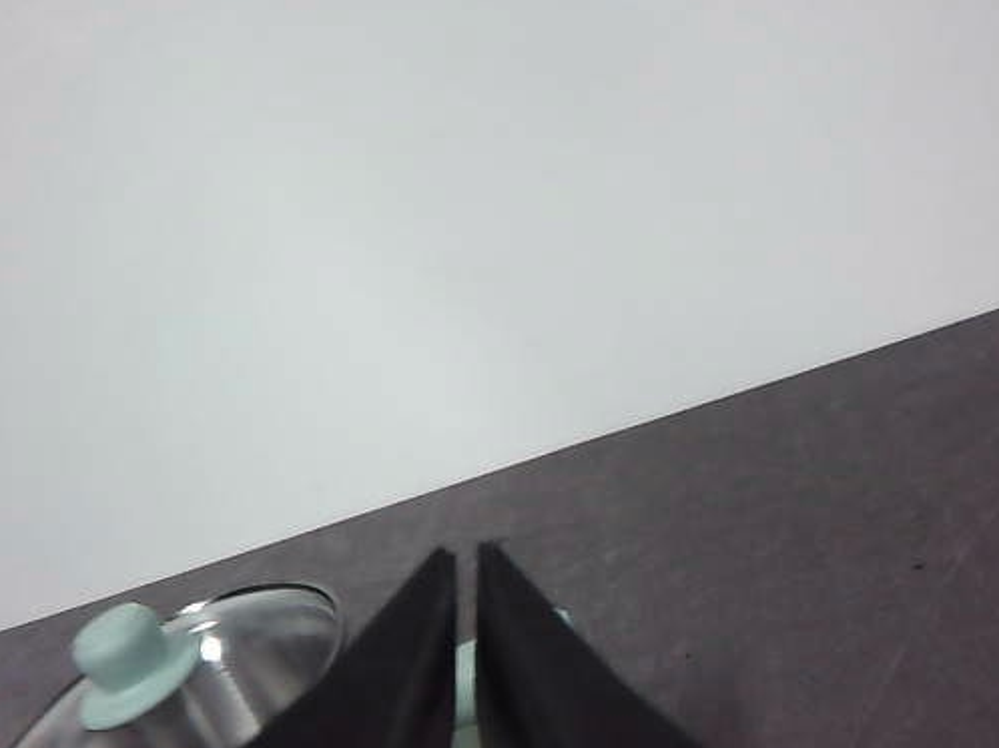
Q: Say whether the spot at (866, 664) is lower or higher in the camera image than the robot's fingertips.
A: Lower.
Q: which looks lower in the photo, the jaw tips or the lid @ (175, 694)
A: The lid @ (175, 694).
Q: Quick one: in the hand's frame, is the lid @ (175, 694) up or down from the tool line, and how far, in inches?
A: 6.4 in down.
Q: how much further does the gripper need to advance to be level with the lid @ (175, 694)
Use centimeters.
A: 16.3 cm.
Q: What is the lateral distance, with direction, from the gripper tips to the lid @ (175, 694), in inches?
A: 4.2 in left.
